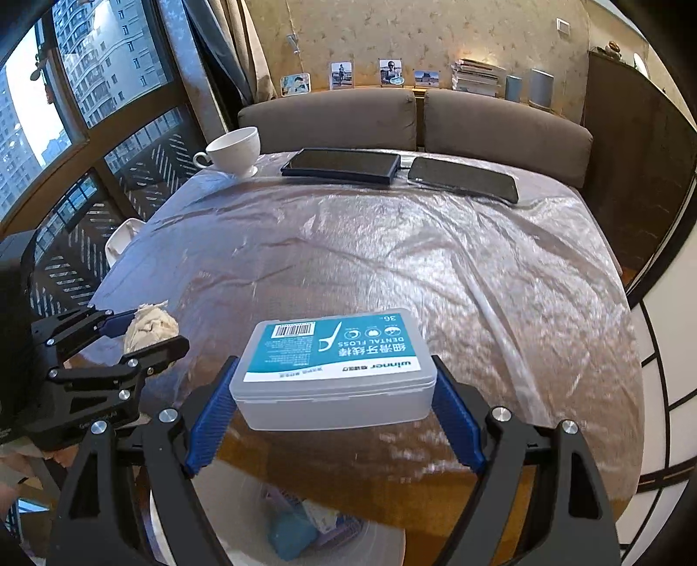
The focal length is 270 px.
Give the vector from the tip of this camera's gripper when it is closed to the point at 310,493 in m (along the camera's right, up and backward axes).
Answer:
(-0.018, -0.091, -0.007)

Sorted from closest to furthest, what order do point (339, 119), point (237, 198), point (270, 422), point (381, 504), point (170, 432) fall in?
point (170, 432) < point (270, 422) < point (381, 504) < point (237, 198) < point (339, 119)

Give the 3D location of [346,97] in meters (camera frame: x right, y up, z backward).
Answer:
(0.049, 0.921, -1.011)

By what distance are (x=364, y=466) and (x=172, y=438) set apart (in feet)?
0.406

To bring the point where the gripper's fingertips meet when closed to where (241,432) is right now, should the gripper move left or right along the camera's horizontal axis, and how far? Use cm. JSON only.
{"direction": "left", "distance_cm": 7.0}

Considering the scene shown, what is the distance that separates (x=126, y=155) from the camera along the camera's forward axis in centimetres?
86.9

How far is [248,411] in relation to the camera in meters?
0.098

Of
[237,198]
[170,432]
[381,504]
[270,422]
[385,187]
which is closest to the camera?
[170,432]

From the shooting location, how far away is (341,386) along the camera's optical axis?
0.303 ft

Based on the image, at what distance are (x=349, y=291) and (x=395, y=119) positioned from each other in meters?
1.176

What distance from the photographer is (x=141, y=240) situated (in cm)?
34.4

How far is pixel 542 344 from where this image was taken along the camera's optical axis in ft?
0.535

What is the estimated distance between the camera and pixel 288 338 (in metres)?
0.118

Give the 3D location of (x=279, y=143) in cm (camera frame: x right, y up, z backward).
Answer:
(-30.5, 80.1, -125.3)

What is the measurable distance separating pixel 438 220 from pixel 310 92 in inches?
55.48

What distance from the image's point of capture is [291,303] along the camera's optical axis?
226 mm

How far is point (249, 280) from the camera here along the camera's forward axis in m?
0.250

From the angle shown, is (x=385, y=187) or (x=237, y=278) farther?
(x=385, y=187)

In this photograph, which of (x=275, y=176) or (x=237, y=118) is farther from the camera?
(x=237, y=118)

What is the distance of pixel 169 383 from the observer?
0.194 meters

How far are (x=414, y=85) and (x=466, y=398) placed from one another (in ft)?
5.017

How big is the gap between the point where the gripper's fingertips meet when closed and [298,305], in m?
0.103

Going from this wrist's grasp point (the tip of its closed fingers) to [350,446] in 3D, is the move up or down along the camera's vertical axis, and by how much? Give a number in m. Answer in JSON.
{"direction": "down", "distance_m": 0.061}

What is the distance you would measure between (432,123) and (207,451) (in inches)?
53.45

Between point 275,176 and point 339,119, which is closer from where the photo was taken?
point 275,176

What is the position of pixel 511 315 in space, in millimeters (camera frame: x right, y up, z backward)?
(141, -18, -184)

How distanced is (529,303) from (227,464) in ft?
0.886
